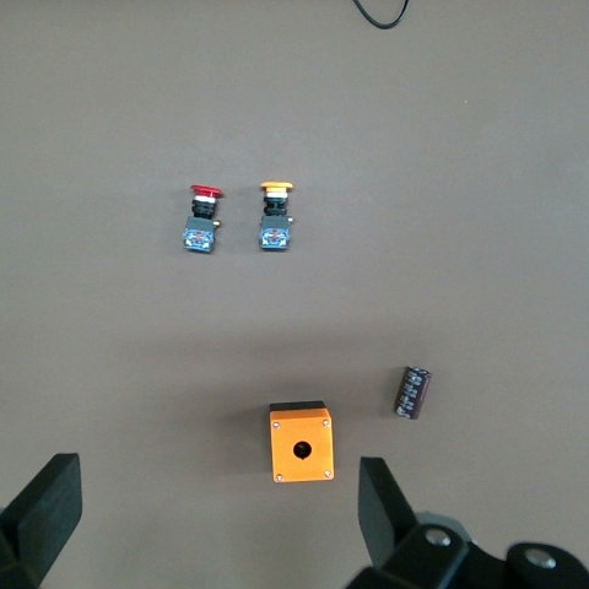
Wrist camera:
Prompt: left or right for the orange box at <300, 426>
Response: Right.

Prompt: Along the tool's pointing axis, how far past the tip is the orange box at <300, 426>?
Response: Close to 38.6 cm.

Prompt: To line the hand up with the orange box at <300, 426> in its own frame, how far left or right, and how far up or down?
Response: Go 6.7 cm right and 14.0 cm down.

